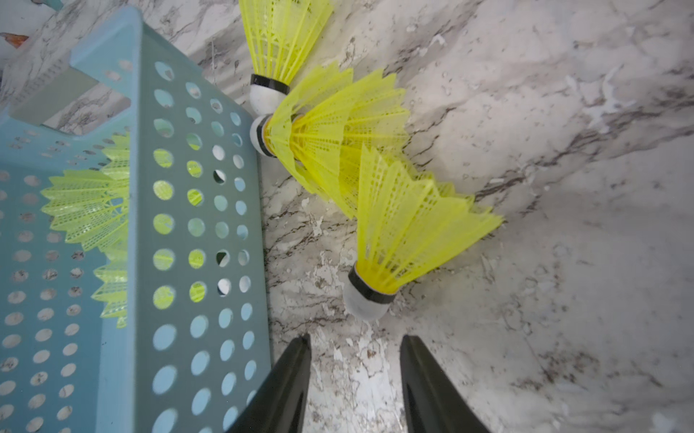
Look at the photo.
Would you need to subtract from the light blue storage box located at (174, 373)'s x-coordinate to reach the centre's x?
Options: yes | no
no
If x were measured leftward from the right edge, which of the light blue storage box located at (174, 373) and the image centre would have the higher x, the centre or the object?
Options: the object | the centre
the object
